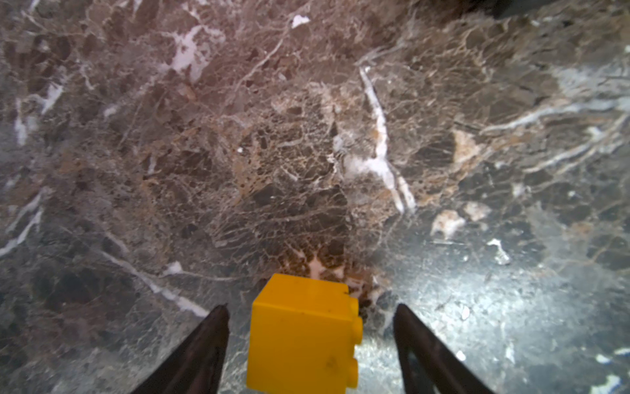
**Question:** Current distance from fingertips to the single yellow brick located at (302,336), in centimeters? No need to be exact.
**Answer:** roughly 1 centimeter

